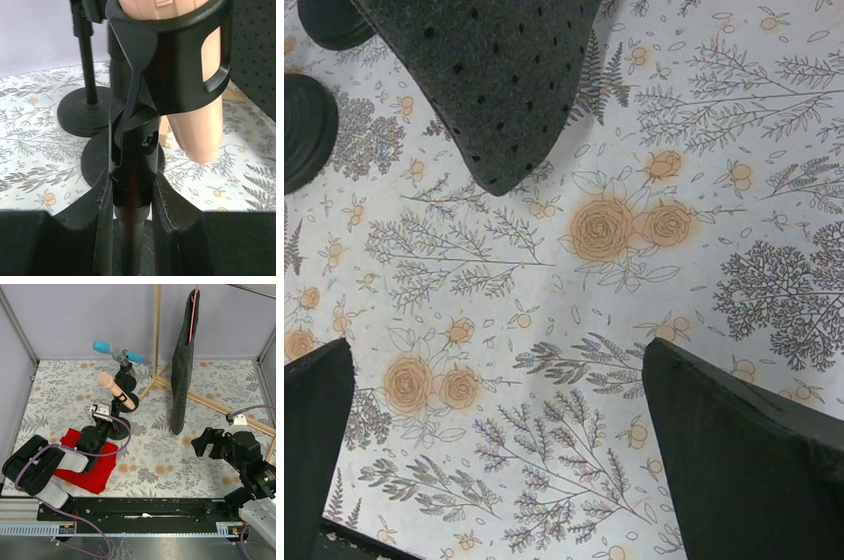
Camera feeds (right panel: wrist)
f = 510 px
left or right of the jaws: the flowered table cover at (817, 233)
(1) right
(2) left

1

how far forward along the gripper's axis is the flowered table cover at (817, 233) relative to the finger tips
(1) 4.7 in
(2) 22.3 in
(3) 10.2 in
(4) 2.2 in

1

